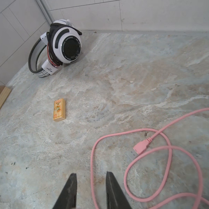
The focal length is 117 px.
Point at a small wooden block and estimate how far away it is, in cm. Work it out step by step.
Pixel: (59, 109)
Edge pixels: (59, 99), (59, 120)
Size in the image = 120 − 99 = 21 px
Physical size ≈ 6.0 cm
Depth = focal length × physical size ÷ size in the image = 117 × 6.0 ÷ 21 = 33.4 cm
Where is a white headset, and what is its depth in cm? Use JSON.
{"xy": [67, 47], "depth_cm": 36.0}
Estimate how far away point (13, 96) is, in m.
0.456
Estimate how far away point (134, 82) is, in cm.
28.6
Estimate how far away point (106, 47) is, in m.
0.393
